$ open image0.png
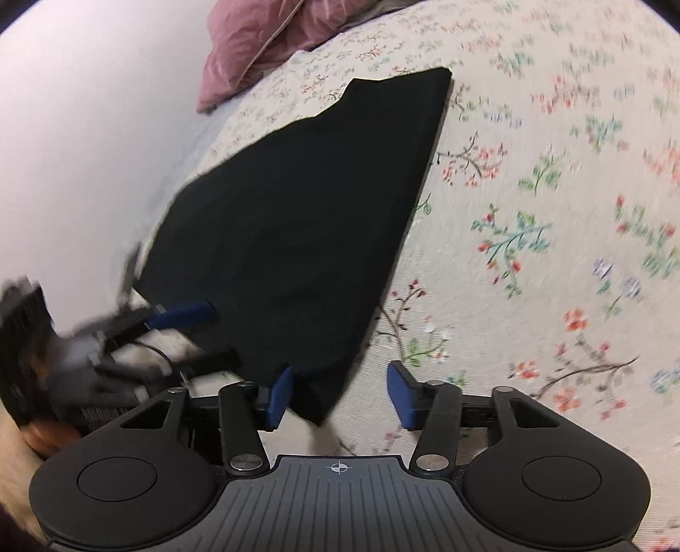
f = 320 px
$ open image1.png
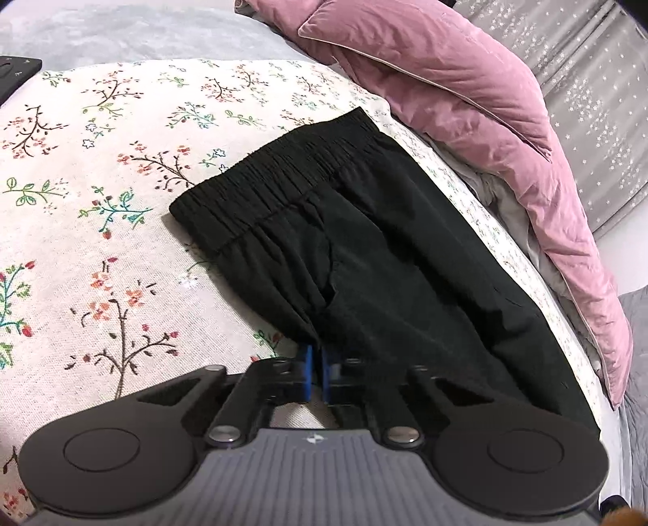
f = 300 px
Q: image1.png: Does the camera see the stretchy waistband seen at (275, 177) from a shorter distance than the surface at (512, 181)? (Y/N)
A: Y
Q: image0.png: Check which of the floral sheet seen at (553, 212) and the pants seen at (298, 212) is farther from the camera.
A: Out of the floral sheet seen at (553, 212) and the pants seen at (298, 212), the one further from the camera is the pants.
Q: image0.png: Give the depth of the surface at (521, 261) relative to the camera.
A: From the lens, the surface at (521, 261) is about 133 mm away.
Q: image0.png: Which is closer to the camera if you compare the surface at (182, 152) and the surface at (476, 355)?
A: Looking at the surface at (182, 152) and the surface at (476, 355), what sits nearer the lens is the surface at (476, 355).
